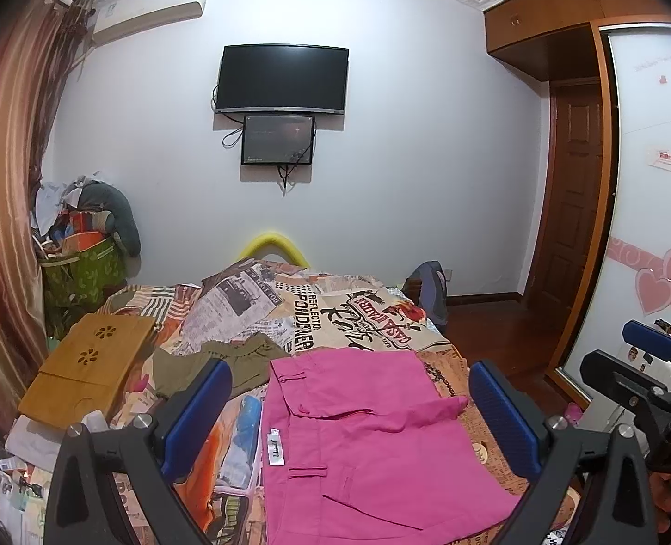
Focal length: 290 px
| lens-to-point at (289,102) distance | 1.37 m. |
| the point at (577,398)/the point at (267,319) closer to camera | The point at (267,319). |
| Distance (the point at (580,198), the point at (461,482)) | 2.21 m. |
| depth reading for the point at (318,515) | 0.22 m. |
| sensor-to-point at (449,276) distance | 2.04 m. |
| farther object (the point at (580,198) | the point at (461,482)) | The point at (580,198). |
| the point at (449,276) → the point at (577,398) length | 1.31 m. |
